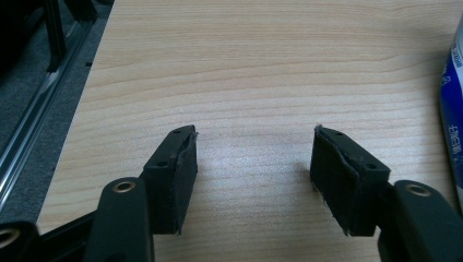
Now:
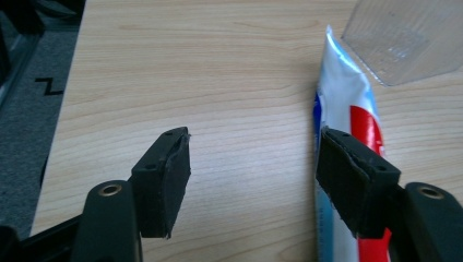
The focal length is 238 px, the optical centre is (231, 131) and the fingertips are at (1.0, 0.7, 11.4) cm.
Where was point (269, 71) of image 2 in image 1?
[361, 37]
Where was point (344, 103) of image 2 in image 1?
out of view
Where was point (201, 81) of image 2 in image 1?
[267, 46]
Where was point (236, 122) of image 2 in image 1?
[319, 102]
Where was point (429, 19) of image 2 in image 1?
out of view
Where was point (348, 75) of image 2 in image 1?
out of view
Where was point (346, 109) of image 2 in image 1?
out of view
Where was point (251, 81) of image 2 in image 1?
[337, 48]
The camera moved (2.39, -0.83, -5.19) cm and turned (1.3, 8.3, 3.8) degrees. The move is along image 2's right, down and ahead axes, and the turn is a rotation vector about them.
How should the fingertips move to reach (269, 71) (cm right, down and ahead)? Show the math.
In image 1: (361, 37)
Lens distortion: small
Corrected for the turn = (361, 37) rotated by (-1.3, -8.3, -3.8) degrees = (313, 42)
Disparity in x = 313 - 269 = 44 px
Pixels from centre = 313 - 231 = 82 px
Depth = (focal length * move right - pixels from centre * move ahead) / disparity = (238 * 2.39 - 82 * (-5.19)) / 44 = (568.82 - (-425.58)) / 44 = 994.4 / 44 = 22.6 cm
Right of the camera = (x - centre x) * depth / focal length = (269 - 231) * 22.6 / 238 = 3.6 cm
Down from the camera = (y - centre y) * depth / focal length = (71 - 131) * 22.6 / 238 = -5.7 cm
From the fingertips = (right, down, depth) - fingertips = (3.6, -5.7, 22.6) - (1.0, 0.7, 11.4) = (2.6, -6.4, 11.2) cm
If I closed now, would that point be between the fingertips? no
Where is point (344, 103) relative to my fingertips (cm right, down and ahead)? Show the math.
In image 1: out of view, so can't triangulate
Estimated depth ~ 16.5 cm
Right of the camera = (x - centre x) * depth / focal length = (344 - 231) * 16.5 / 238 = 7.8 cm
Down from the camera = (y - centre y) * depth / focal length = (103 - 131) * 16.5 / 238 = -1.9 cm
From the fingertips = (right, down, depth) - fingertips = (7.8, -1.9, 16.5) - (1.0, 0.7, 11.4) = (6.8, -2.6, 5.1) cm
If I closed now, would that point be between the fingertips? no
